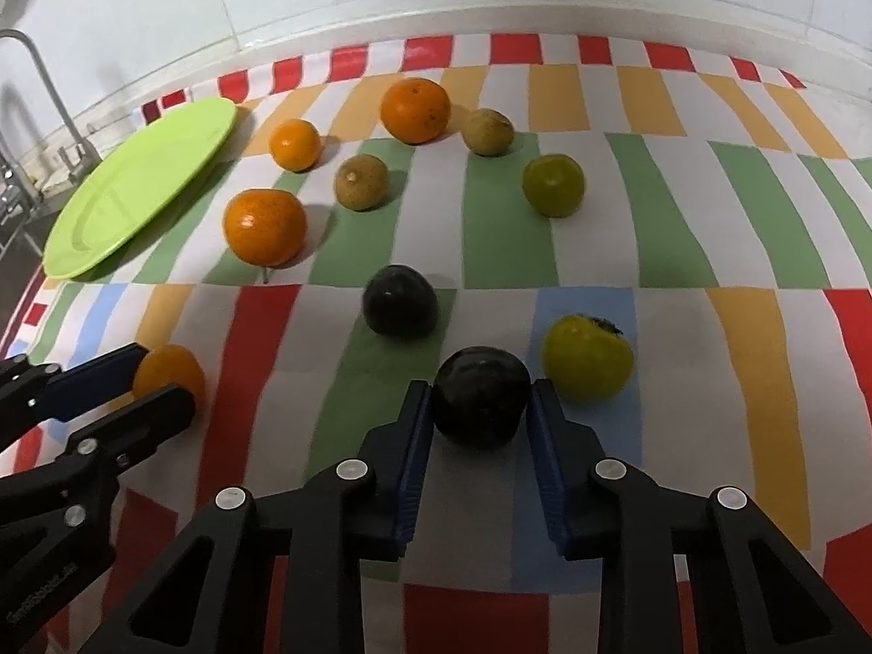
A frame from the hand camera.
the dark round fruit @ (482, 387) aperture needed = 26 millimeters
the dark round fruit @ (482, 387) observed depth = 108 millimeters
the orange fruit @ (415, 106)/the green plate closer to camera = the orange fruit
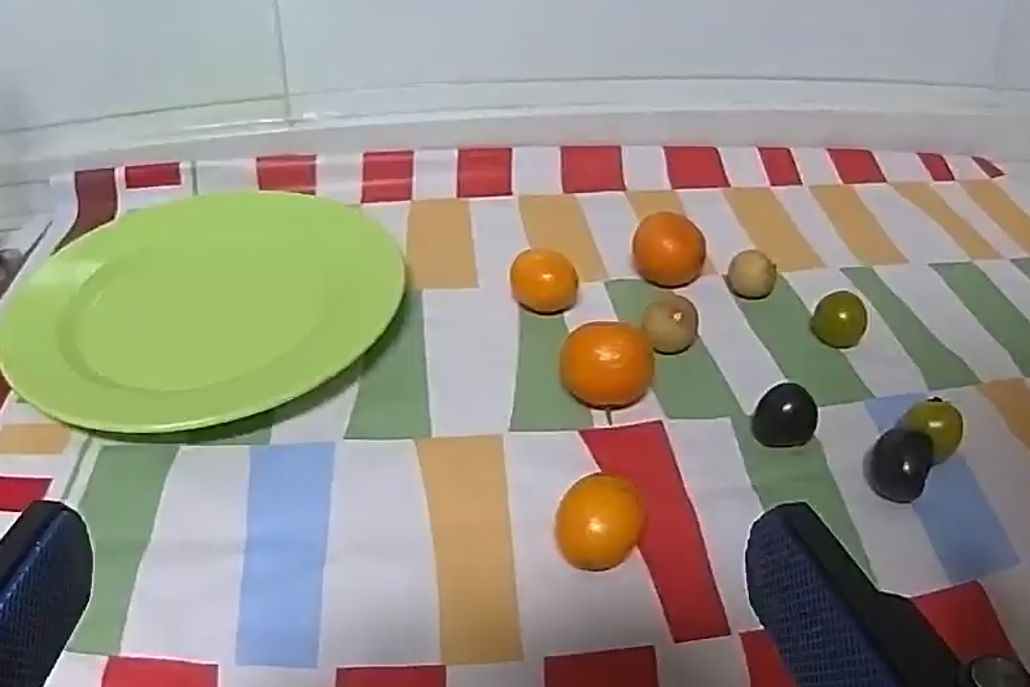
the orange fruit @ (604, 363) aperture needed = 40 millimeters
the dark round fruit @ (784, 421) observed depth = 302 millimeters
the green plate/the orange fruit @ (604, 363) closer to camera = the orange fruit
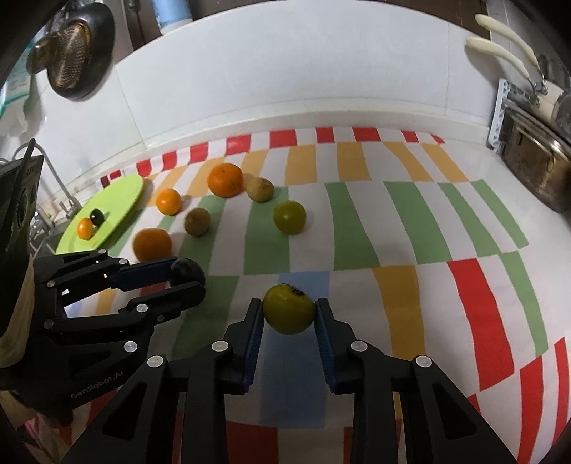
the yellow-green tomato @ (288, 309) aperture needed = 29 millimeters
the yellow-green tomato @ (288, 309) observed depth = 108 millimeters
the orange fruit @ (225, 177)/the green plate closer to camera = the orange fruit
